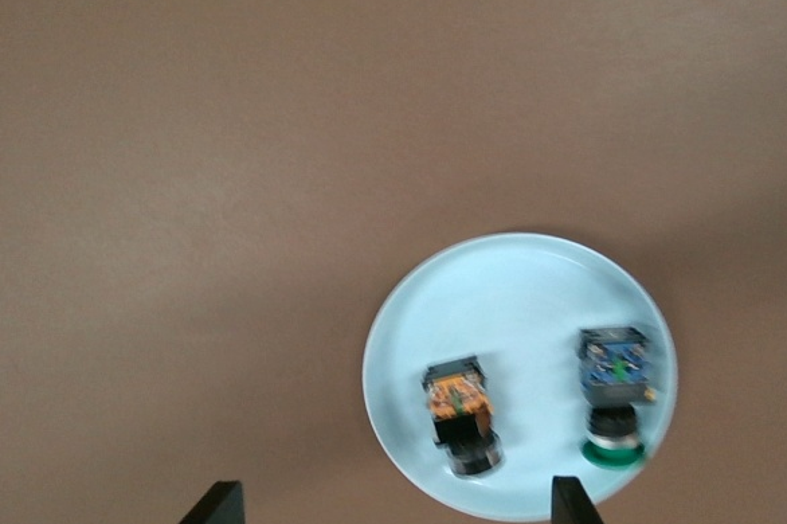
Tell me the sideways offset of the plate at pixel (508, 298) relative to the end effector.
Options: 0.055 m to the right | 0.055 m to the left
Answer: 0.055 m to the right
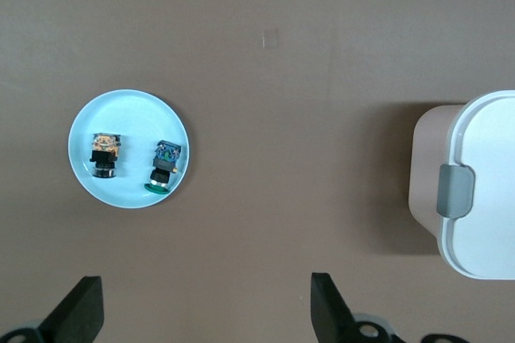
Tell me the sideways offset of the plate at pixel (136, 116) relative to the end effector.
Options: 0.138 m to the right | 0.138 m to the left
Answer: 0.138 m to the left
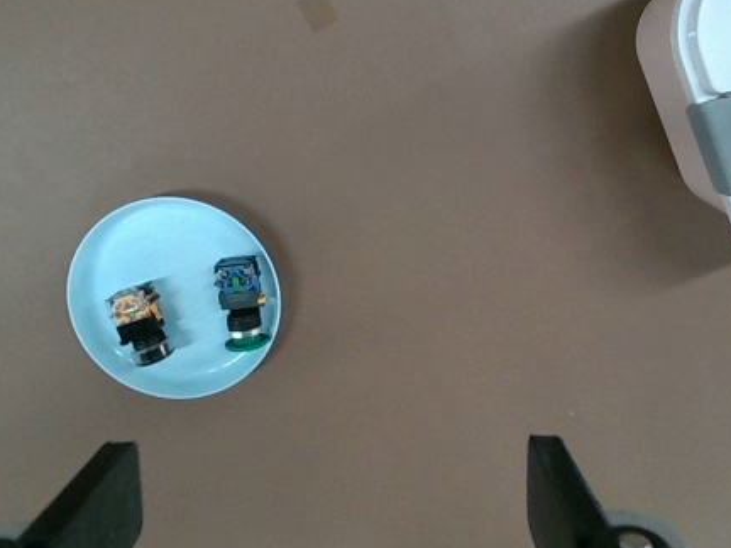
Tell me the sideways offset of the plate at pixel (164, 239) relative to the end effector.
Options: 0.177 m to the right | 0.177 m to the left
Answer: 0.177 m to the left
